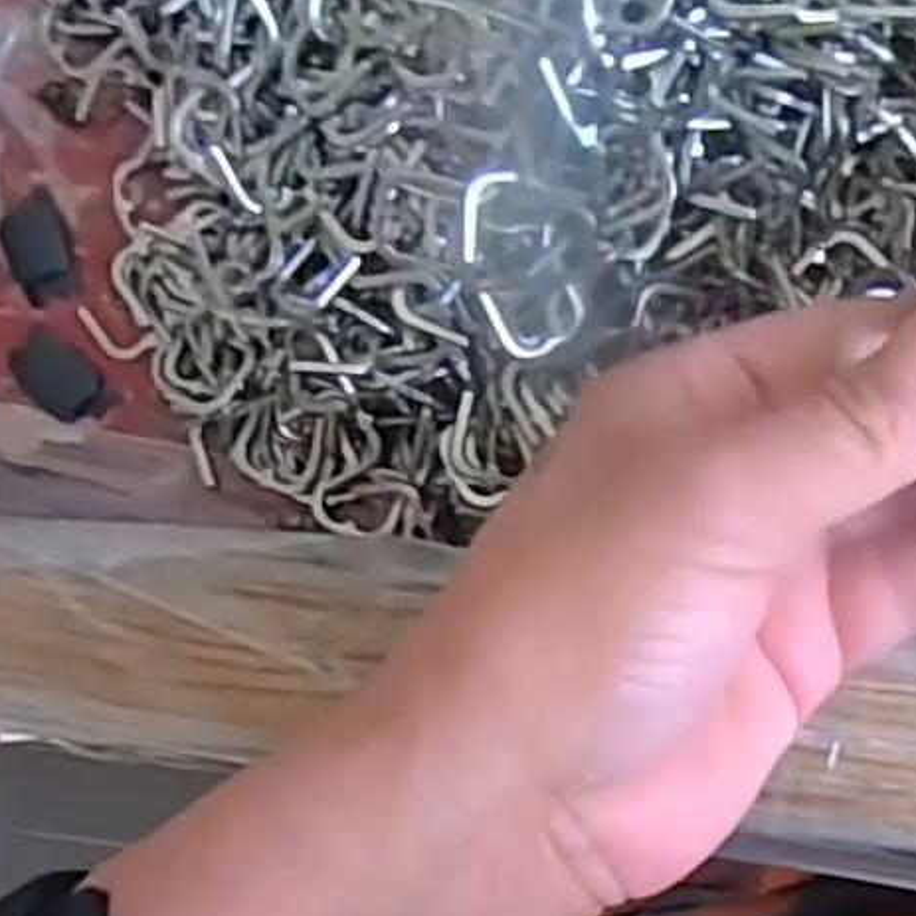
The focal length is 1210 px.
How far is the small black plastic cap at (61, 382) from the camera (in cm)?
26.0
